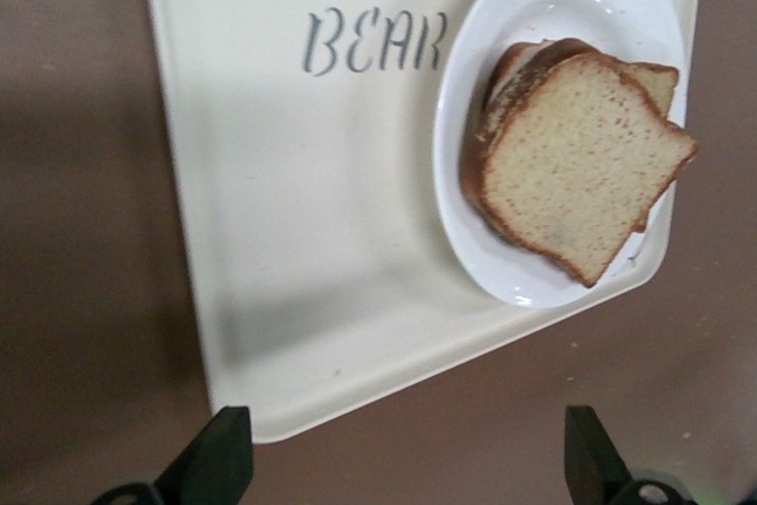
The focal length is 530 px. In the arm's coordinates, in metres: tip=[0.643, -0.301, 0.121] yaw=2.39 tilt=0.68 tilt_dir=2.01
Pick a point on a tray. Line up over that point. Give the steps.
Tray: pixel (317, 224)
Spot straight below the gripper: (269, 282)
Offset right in the image ≈ 0.028 m
Offset up in the image ≈ 0.022 m
Image right, in the arm's axes = (cos(yaw), sin(yaw)) = (cos(2.39), sin(2.39)) = (-0.731, 0.683)
Image up, in the arm's axes = (-sin(yaw), cos(yaw)) = (-0.683, -0.731)
Move = offset right · image right + offset up · image up = 0.028 · (-0.731, 0.683) + 0.022 · (-0.683, -0.731) = (-0.035, 0.003) m
Target = tip + move = (0.643, -0.301) + (-0.035, 0.003) = (0.608, -0.298) m
Length of the move = √((-0.035)² + 0.003²) = 0.035 m
Lined up before moving (within 0.02 m)? 0.035 ≥ 0.02, so no
